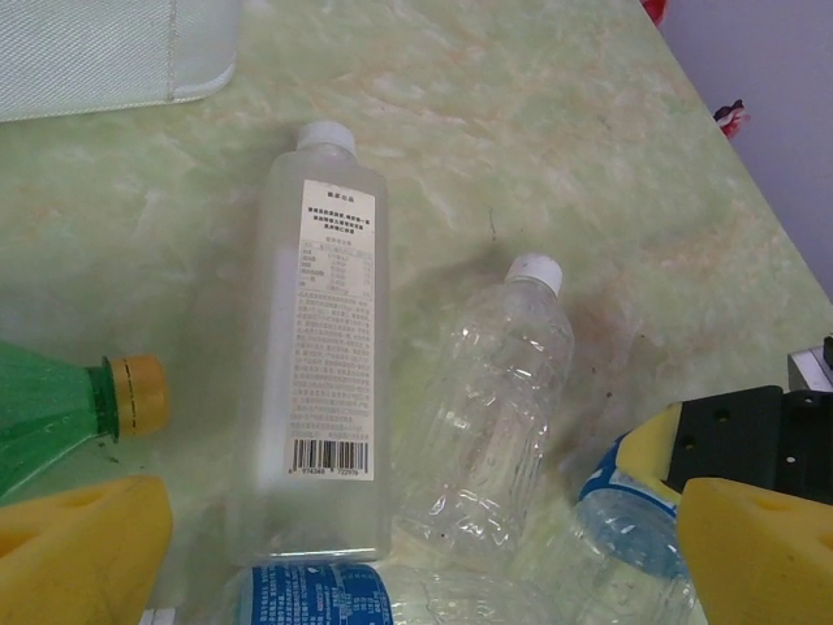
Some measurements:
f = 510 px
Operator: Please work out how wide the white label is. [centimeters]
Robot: The estimated width of the white label is 3.1 centimeters.
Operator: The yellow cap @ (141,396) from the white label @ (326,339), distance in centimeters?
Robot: The Euclidean distance from the yellow cap to the white label measures 6.9 centimeters.
